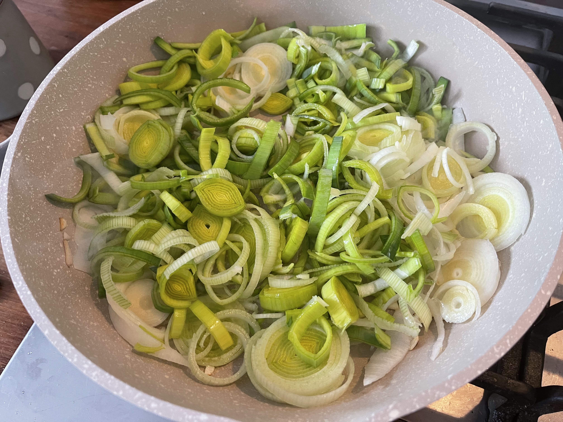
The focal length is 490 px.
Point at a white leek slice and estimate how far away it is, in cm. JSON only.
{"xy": [503, 205], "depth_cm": 23.9}
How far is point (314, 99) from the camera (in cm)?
28.1
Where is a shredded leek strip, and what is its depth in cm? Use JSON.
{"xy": [82, 187], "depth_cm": 24.7}
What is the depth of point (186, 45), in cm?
27.9
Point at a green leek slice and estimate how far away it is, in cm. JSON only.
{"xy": [320, 201], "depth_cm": 23.5}
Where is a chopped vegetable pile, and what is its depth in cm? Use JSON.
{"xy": [289, 208], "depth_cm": 23.9}
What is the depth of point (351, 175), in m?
0.256
